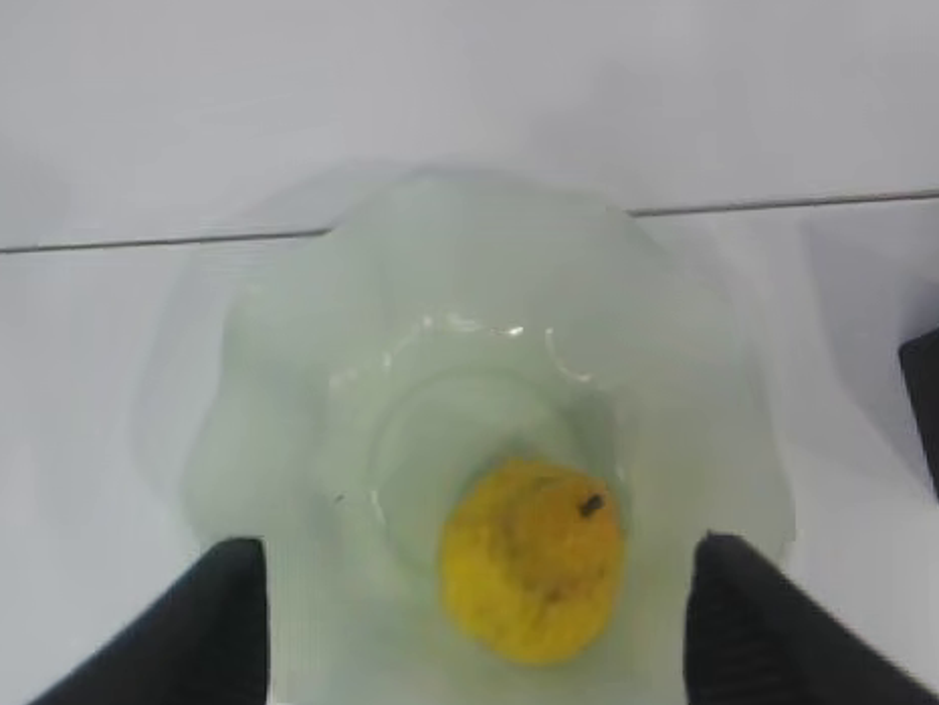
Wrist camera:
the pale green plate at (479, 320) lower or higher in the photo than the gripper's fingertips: Higher.
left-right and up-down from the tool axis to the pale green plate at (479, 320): Right: 4 mm, down: 65 mm.
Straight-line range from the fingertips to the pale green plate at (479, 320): 295 mm.
